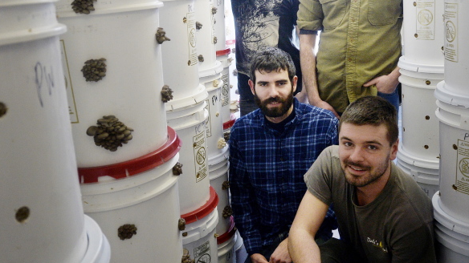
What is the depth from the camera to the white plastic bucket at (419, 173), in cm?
244.3
